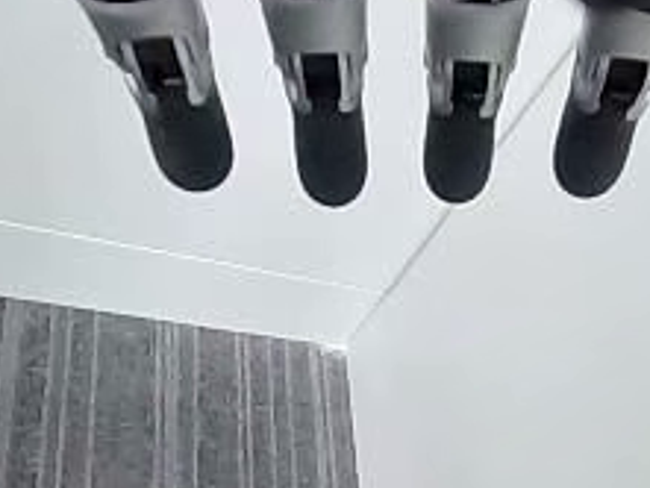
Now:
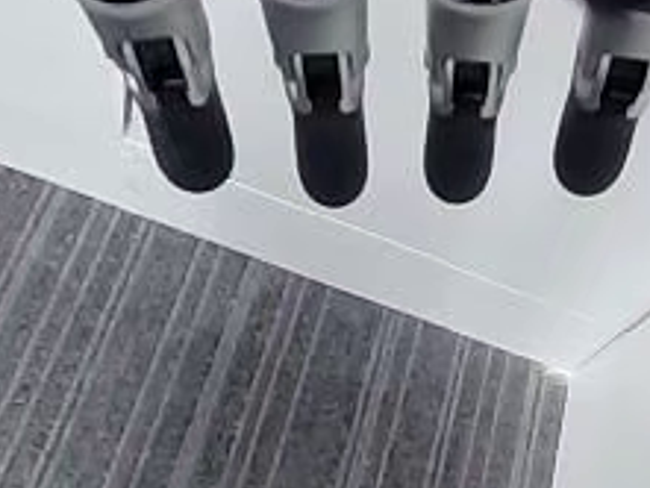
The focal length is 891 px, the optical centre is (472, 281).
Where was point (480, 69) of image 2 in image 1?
on the gripper
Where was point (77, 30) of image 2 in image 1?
out of view
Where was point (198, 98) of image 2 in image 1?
on the gripper
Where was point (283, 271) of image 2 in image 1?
[44, 305]
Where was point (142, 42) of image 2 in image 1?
on the gripper
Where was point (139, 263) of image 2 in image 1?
out of view
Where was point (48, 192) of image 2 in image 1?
out of view
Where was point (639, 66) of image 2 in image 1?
on the gripper
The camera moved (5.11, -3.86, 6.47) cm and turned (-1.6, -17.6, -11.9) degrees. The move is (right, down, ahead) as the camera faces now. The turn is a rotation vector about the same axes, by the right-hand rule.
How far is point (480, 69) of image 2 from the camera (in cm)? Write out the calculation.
In image 1: it moves with the camera, so can't triangulate
Estimated depth ≈ 14.6 cm
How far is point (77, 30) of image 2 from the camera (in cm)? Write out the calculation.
In image 1: out of view, so can't triangulate
Estimated depth ≈ 56.0 cm
